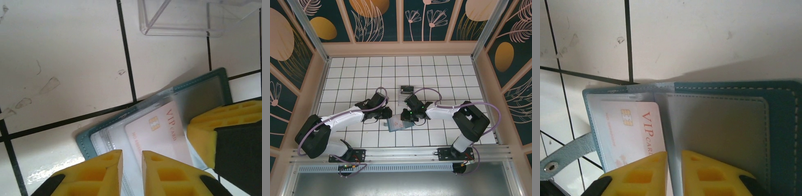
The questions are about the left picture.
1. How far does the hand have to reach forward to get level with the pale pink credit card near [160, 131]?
approx. 0.049 m
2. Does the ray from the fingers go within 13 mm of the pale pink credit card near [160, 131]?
no
